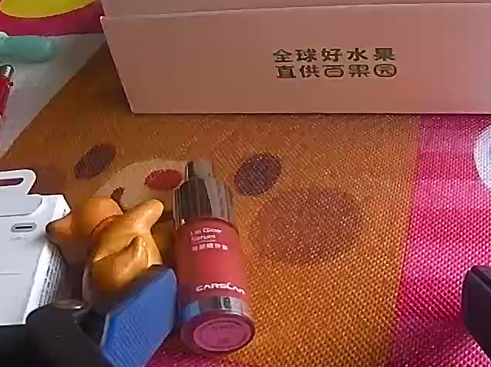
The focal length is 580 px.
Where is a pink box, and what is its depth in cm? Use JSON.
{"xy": [230, 13], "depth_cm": 21.9}
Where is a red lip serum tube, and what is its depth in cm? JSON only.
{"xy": [213, 287], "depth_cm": 14.1}
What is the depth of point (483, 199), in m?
0.193
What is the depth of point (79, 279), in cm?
16.8
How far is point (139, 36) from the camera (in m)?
0.232
